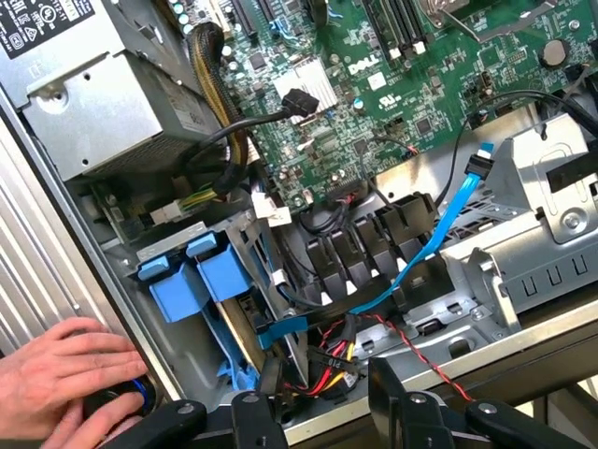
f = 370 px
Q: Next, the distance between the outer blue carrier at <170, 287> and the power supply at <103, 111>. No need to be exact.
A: 10 cm
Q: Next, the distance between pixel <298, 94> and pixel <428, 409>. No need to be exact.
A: 24 cm
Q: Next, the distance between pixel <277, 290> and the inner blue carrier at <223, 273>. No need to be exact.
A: 6 cm
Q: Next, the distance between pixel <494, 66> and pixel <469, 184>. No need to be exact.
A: 16 cm
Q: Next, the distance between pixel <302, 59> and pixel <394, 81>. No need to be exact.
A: 8 cm
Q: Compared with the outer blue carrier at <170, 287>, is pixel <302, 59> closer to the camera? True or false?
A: false
